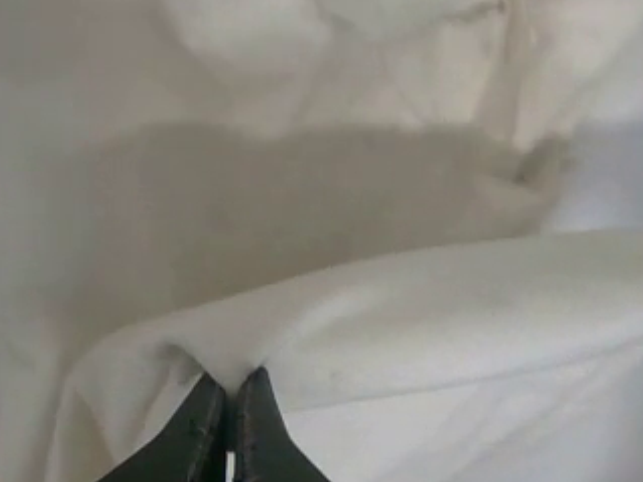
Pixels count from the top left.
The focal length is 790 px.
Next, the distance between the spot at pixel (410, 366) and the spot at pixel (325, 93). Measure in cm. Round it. About 10 centimeters
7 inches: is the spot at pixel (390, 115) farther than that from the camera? Yes
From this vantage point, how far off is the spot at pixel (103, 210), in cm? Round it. About 22 centimeters
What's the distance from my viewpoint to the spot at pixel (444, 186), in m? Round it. About 0.31 meters
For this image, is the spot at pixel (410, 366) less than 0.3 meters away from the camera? Yes
